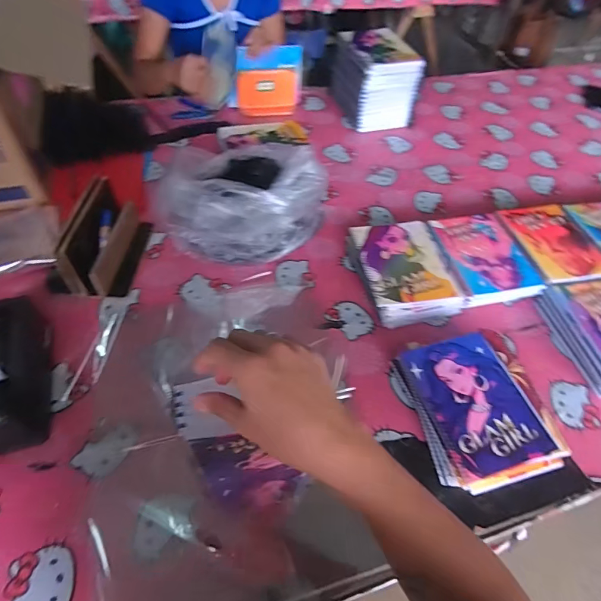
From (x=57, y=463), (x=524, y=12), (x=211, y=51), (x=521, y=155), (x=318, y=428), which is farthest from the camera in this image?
(x=524, y=12)

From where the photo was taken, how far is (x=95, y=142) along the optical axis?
1.008m

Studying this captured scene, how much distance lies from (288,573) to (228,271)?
1.671 ft

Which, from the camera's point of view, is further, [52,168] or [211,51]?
[211,51]

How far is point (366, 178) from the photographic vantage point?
1.017 m

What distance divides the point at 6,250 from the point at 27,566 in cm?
66.7

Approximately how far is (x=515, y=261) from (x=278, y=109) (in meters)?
0.797

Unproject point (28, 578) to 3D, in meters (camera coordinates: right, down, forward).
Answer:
(-0.320, 0.327, 0.482)

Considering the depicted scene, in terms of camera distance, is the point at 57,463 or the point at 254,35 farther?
the point at 254,35

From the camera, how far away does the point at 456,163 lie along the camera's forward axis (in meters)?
1.087

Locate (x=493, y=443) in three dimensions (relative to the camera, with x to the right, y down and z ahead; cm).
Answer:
(26.3, 19.4, 55.5)

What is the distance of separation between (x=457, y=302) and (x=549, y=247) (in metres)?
0.260

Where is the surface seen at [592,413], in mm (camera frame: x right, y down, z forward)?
(472, 182, 659)

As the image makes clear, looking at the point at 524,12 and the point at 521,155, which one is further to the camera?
the point at 524,12

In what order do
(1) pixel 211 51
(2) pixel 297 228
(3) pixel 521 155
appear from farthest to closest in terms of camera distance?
(3) pixel 521 155 → (1) pixel 211 51 → (2) pixel 297 228

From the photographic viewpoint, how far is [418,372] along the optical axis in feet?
2.016

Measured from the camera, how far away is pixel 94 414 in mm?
607

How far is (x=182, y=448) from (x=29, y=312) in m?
0.315

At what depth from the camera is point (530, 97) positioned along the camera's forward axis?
135.3 cm

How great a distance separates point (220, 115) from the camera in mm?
1162

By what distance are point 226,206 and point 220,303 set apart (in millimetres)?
174

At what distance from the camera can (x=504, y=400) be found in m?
0.585

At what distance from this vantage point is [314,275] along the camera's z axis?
0.792 m
